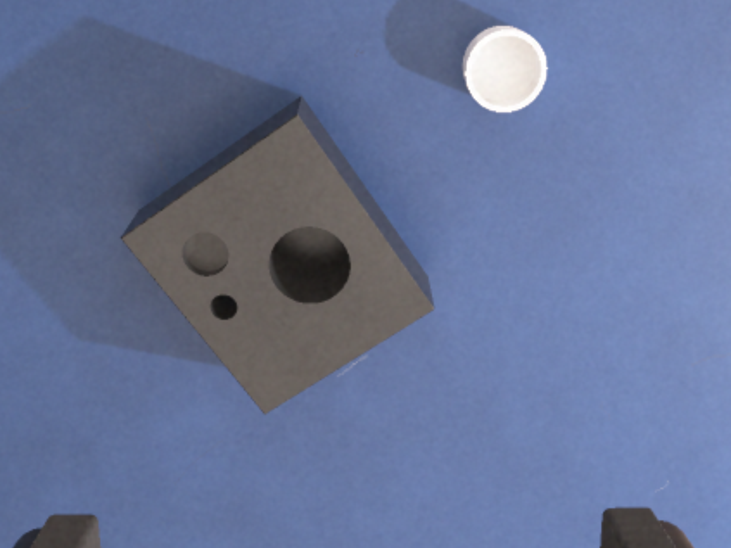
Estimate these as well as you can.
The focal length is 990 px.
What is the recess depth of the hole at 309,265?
1.3in
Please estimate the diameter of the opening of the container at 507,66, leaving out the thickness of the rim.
1.1in
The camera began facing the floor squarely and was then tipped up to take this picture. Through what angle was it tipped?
21°
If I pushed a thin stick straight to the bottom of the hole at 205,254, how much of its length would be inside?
0.2in
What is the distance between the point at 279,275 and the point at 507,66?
4.9in
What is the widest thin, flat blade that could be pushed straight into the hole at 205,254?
0.7in
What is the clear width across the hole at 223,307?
0.4in
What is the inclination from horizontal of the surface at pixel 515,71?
0°
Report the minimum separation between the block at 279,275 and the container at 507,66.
2.3in
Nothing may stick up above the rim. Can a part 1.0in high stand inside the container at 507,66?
No
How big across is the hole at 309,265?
1.3in
